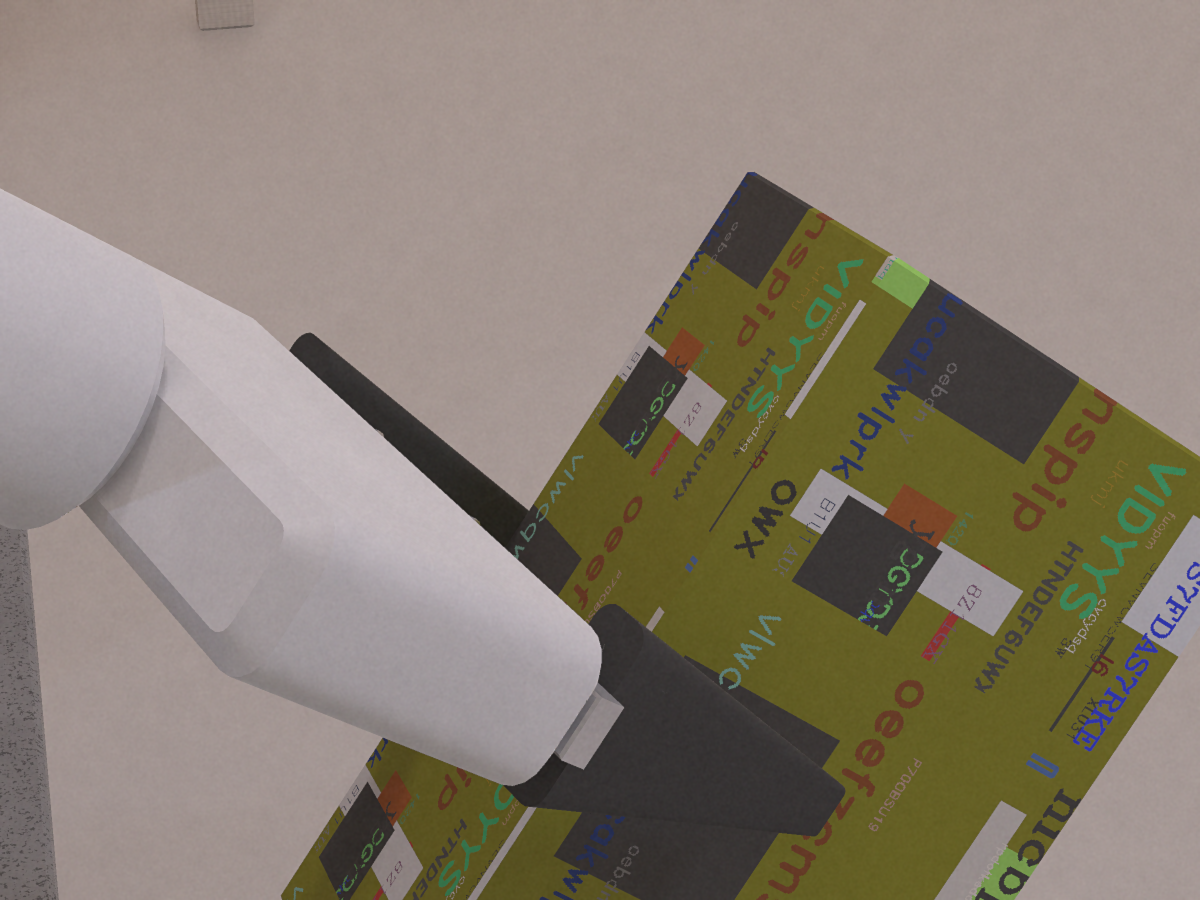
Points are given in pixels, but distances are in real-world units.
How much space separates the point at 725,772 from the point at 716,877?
5.3 cm

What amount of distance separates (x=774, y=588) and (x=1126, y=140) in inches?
103.72

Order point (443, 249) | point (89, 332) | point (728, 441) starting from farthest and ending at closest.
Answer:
point (443, 249) > point (728, 441) > point (89, 332)

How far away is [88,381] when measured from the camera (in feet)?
1.286

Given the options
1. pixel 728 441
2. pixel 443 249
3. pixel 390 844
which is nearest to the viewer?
pixel 728 441

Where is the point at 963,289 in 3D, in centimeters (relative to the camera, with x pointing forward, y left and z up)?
(265.9, -34.9, 15.4)

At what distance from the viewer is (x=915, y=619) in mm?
488

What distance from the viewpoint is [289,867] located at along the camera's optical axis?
1.804 m

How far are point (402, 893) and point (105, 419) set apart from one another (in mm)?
141

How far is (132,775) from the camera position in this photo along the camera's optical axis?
75.04 inches

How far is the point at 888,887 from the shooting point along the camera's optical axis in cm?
50.4

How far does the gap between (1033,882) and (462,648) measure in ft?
4.736

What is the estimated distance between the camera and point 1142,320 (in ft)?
8.485

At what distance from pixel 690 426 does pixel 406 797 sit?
0.295 ft

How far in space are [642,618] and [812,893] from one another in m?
0.063

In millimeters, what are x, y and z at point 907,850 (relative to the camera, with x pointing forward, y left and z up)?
(502, -56, -73)

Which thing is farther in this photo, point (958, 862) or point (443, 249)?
point (443, 249)

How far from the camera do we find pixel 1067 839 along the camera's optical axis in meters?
1.821

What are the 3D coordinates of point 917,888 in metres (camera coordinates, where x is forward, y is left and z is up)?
(0.506, -0.058, -0.080)

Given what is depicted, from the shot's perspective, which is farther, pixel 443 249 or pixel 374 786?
pixel 443 249

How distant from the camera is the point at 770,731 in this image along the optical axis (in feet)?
1.472

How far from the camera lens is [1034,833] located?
0.510 meters

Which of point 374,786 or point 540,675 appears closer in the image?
point 540,675
